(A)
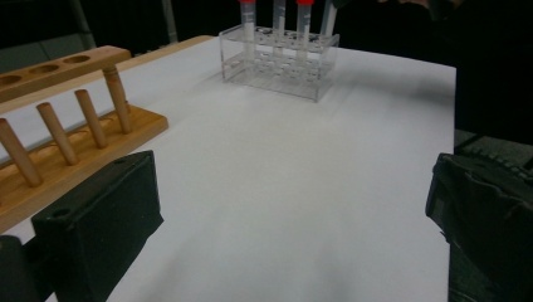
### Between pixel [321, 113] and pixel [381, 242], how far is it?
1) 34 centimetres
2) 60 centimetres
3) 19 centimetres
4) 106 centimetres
3

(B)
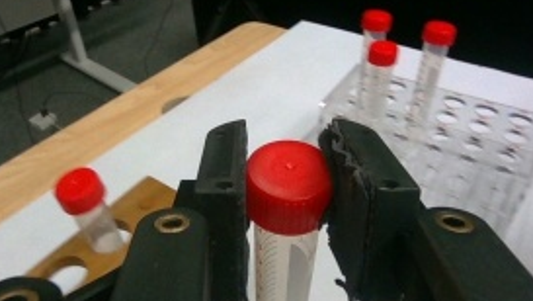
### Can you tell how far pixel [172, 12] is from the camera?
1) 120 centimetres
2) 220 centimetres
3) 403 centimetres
2

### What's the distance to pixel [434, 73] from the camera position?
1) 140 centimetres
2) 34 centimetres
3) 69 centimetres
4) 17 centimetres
2

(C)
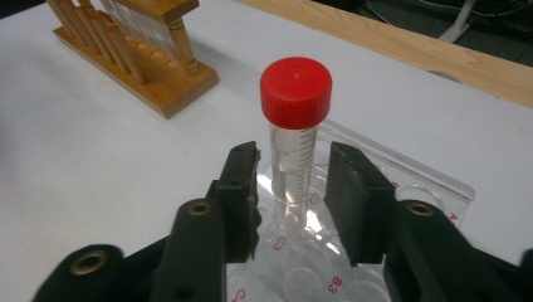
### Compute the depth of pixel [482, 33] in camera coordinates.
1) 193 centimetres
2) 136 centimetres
2

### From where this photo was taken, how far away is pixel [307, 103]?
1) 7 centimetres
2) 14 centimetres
1

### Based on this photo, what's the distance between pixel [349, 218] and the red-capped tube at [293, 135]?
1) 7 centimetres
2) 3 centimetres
2

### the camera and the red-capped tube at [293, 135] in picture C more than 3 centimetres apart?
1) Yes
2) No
1

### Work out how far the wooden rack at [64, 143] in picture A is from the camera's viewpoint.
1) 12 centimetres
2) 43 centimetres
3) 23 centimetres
3

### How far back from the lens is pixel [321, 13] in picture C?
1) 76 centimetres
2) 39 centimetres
2

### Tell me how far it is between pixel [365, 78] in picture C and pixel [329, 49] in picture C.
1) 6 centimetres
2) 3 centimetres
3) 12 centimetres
1

